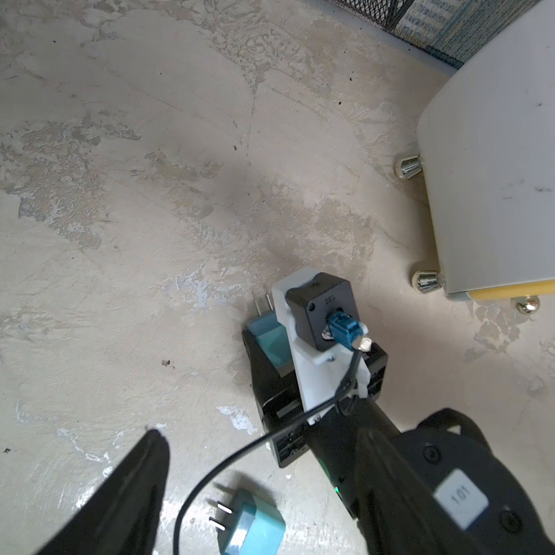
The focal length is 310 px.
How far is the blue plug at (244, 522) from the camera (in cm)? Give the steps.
Real span ~ 6.4 cm
Edge pixels: (212, 522), (284, 522)
Apparent span = 284 - 212 = 72 px
Depth = focal length * real span / apparent span = 310 * 6.4 / 72 = 27.6 cm
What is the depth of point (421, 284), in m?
0.344
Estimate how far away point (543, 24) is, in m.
0.198
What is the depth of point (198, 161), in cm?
31.4
